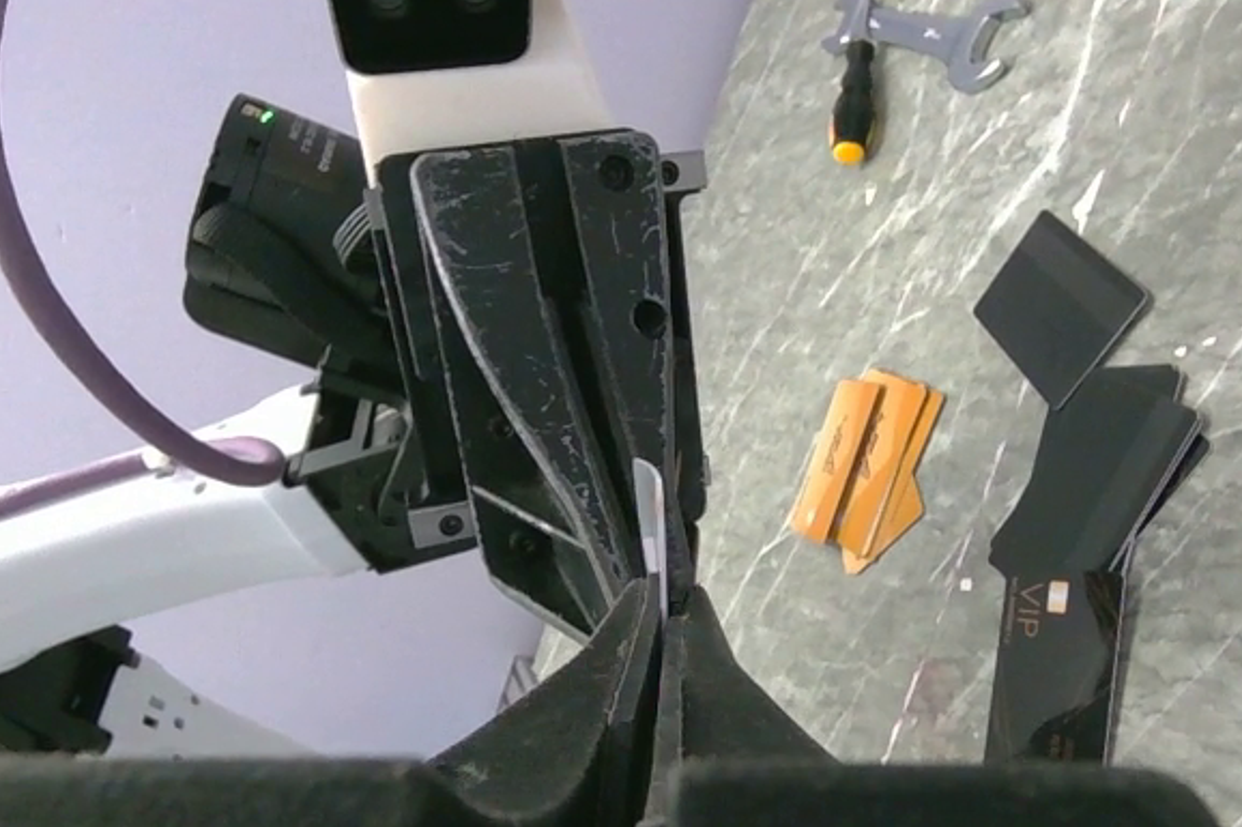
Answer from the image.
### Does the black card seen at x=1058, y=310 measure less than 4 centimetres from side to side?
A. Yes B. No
B.

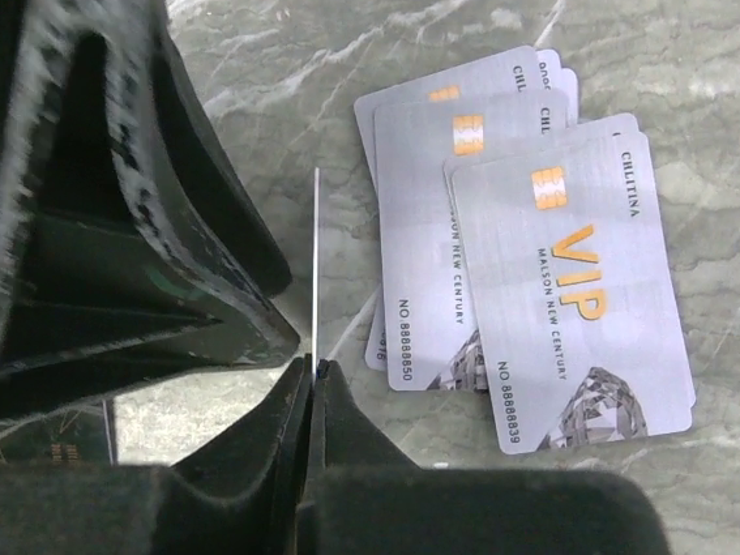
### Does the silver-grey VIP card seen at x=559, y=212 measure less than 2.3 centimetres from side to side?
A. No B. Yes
A.

